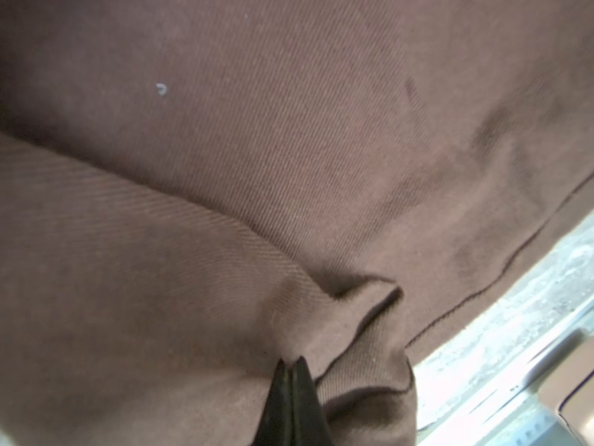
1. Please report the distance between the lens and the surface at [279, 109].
Looking through the camera, the surface at [279, 109] is about 0.076 m away.
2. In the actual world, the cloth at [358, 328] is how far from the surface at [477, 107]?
The 3D distance between the cloth at [358, 328] and the surface at [477, 107] comes to 0.094 m.
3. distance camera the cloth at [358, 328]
The range from the camera to the cloth at [358, 328] is 0.111 m.
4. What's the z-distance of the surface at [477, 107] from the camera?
In camera coordinates, the surface at [477, 107] has a depth of 0.096 m.
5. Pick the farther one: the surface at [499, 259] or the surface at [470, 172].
Comparing the surface at [499, 259] with the surface at [470, 172], the object at greater depth is the surface at [499, 259].
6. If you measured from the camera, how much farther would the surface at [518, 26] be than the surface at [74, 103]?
The camera's distance to the surface at [518, 26] is greater than its distance to the surface at [74, 103] by 0.028 m.
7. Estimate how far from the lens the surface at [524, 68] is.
The estimated depth of the surface at [524, 68] from the camera is 0.096 m.
